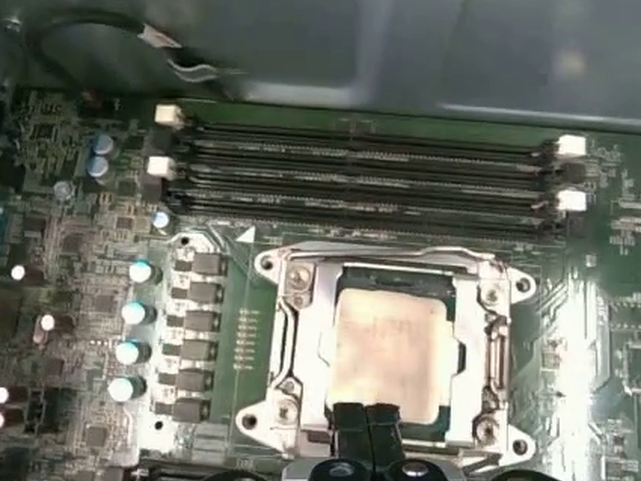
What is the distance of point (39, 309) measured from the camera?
0.223 metres

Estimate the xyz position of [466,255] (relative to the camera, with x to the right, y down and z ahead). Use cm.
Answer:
(5.3, 0.5, 21.9)

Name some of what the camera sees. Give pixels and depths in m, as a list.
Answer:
- cpu cover [499, 353]: 0.211 m

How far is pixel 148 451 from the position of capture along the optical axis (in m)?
0.213

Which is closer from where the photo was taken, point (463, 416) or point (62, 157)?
point (463, 416)

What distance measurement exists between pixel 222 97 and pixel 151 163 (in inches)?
1.67

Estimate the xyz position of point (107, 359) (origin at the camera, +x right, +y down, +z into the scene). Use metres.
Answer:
(-0.077, 0.043, 0.219)

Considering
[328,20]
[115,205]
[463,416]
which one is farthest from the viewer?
[115,205]

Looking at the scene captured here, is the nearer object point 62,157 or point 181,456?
point 181,456

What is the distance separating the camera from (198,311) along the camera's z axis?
0.713 ft

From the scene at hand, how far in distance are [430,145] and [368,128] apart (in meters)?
0.025

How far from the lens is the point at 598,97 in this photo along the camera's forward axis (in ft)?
0.678

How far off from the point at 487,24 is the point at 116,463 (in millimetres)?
188

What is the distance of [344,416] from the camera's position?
150 millimetres

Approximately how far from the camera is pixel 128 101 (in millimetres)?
236

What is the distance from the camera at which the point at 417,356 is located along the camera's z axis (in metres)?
0.208

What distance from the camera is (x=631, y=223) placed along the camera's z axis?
0.223 metres

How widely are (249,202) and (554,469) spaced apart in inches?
5.62
